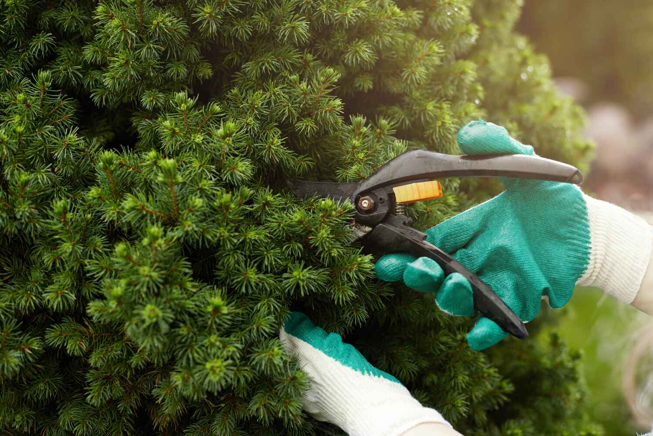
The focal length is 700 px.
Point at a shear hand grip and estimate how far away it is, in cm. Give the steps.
Position in the image: (423, 248)
Opposite edges: (380, 223), (527, 332)
Size in the image = sqrt((527 - 380)^2 + (332 - 223)^2) = 183 px
Real size: about 12.0 cm
Depth = focal length * real size / size in the image = 700 * 12.0 / 183 = 45.9 cm
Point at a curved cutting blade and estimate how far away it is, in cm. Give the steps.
Position in the image: (322, 189)
Opposite edges: (288, 186), (353, 191)
Size in the image = sqrt((353 - 288)^2 + (191 - 186)^2) = 65 px
Real size: about 4.5 cm
Depth = focal length * real size / size in the image = 700 * 4.5 / 65 = 48.5 cm
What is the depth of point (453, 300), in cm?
43.9
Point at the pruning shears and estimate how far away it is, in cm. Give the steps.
Position in the image: (424, 184)
Opposite edges: (291, 189), (581, 181)
Size in the image = sqrt((581 - 291)^2 + (189 - 181)^2) = 290 px
Real size: about 19.3 cm
Depth = focal length * real size / size in the image = 700 * 19.3 / 290 = 46.6 cm
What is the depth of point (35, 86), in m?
0.485
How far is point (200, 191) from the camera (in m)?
0.428
